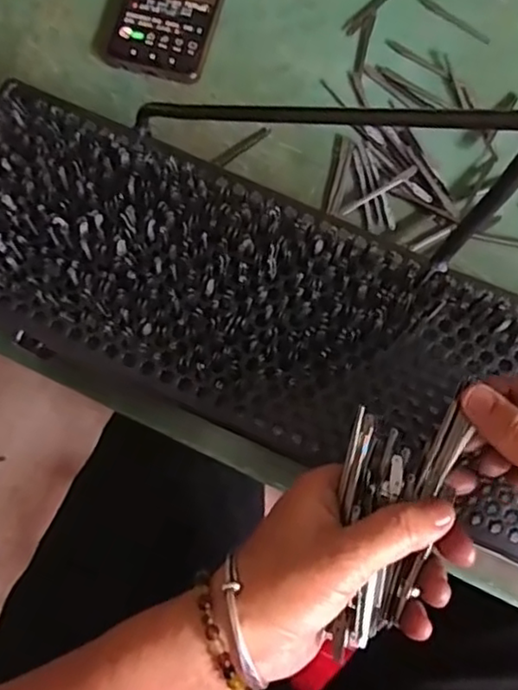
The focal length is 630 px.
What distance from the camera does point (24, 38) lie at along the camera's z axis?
19.35 inches

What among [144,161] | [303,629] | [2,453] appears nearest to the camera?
[303,629]

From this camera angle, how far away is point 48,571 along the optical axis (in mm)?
496

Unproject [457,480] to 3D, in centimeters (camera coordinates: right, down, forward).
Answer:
(9.9, 6.8, 31.9)

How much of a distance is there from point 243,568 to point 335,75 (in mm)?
378

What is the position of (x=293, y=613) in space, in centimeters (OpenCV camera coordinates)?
(1.5, 11.2, 27.2)

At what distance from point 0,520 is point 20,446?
0.11 meters

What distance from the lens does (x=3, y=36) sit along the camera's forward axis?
48.7cm

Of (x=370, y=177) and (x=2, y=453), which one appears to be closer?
(x=370, y=177)

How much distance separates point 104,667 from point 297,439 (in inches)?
5.77

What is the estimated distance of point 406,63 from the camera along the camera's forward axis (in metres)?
0.49

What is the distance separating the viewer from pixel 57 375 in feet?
1.44

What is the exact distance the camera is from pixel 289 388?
0.36 metres

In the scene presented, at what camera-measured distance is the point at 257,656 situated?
27.4cm

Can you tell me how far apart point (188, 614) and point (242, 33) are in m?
0.42

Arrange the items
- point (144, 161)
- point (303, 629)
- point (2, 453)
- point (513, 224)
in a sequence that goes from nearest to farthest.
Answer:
point (303, 629)
point (144, 161)
point (513, 224)
point (2, 453)

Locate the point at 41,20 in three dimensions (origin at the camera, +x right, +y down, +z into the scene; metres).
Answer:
(-0.172, -0.258, 0.497)

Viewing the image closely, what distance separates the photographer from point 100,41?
491 mm

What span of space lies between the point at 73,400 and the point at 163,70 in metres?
0.67

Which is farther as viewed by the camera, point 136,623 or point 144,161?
point 144,161

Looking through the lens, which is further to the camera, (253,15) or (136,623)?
(253,15)

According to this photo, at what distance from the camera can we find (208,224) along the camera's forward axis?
370 millimetres

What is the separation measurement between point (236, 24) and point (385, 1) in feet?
0.41
